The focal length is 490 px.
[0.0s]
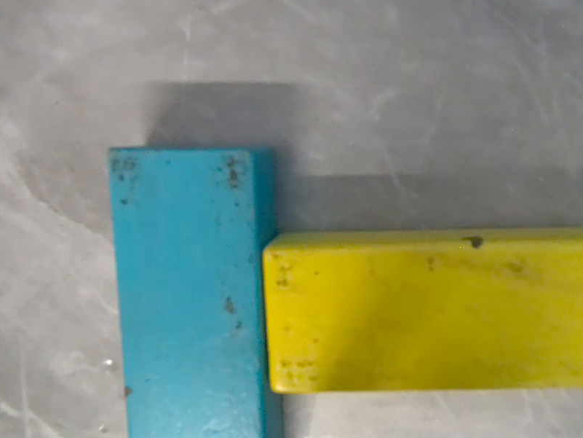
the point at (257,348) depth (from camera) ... 107 mm
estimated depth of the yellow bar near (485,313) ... 94 mm
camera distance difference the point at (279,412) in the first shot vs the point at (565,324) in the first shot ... 29 mm
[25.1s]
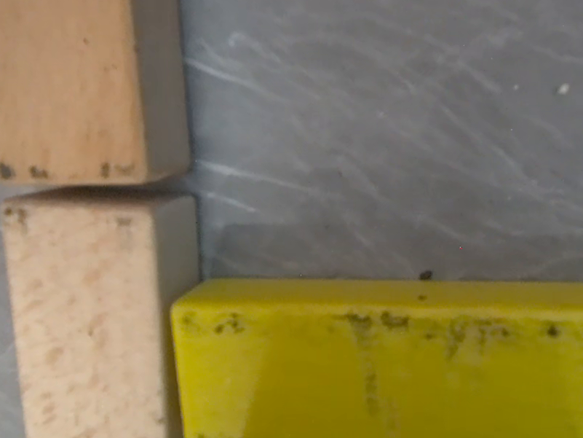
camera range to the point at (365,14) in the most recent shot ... 88 mm
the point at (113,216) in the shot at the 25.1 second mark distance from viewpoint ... 97 mm
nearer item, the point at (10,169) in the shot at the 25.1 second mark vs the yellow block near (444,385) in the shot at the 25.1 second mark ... the yellow block near (444,385) in the shot at the 25.1 second mark
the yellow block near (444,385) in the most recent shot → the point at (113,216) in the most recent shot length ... 64 mm
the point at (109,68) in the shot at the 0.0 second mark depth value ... 121 mm
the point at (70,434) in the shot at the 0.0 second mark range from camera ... 139 mm
